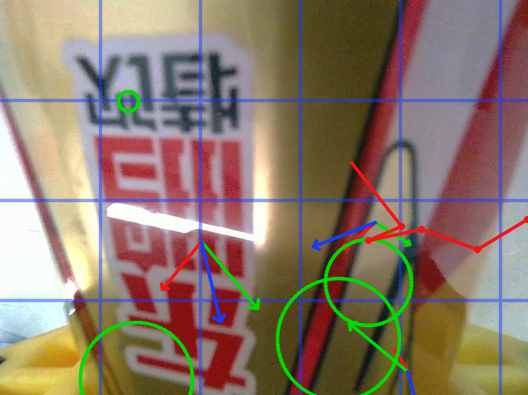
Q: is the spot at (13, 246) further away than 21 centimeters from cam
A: no
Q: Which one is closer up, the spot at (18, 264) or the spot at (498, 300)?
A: spot at (498, 300)
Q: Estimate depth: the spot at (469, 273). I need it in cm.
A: 8.7
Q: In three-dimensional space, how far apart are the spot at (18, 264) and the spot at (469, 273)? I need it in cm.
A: 16.9
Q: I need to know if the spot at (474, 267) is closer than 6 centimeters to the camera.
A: no
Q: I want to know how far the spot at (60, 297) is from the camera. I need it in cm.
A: 13.8
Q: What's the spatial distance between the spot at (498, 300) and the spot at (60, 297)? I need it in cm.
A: 15.9
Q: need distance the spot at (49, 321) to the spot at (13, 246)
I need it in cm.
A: 3.8
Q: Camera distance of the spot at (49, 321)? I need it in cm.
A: 14.5
